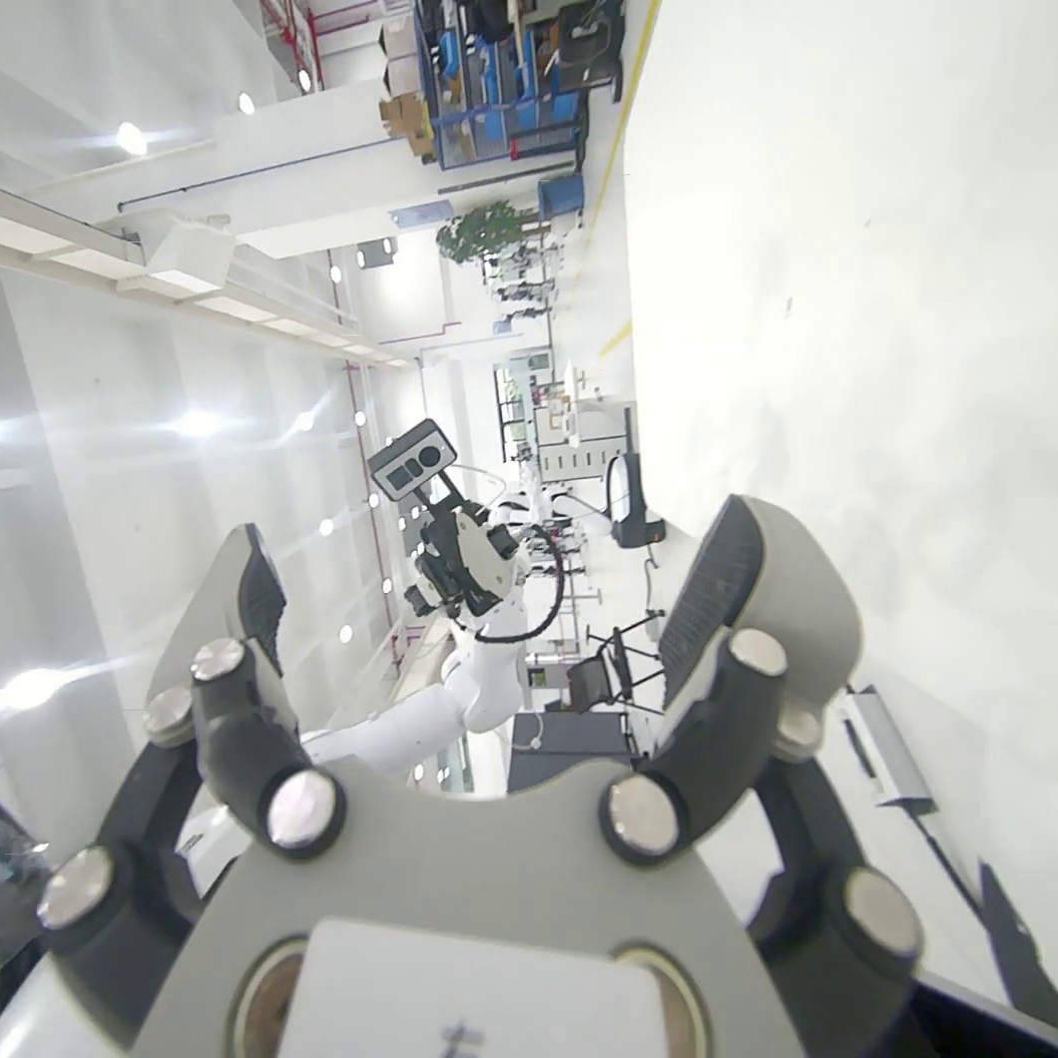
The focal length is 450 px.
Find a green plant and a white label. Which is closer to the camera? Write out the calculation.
Green plant: pixel (480, 232), depth ≈ 526.3 cm
White label: pixel (378, 990), depth ≈ 4.5 cm
Depths: 4.5 < 526.3
Answer: white label
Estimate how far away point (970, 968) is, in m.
0.959
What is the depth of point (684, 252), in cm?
47.4
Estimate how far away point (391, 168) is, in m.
4.400
